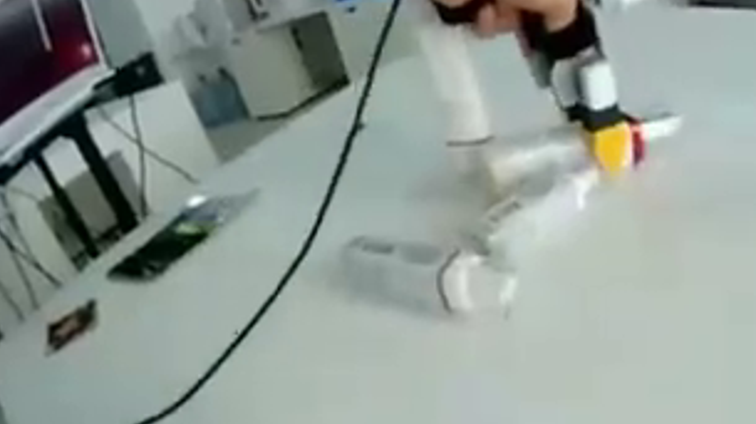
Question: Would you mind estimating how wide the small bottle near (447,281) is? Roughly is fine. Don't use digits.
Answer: four centimetres

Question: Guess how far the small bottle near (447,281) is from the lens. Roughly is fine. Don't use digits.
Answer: twenty-nine centimetres

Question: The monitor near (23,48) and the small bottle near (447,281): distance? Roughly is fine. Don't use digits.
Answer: seventy-five centimetres

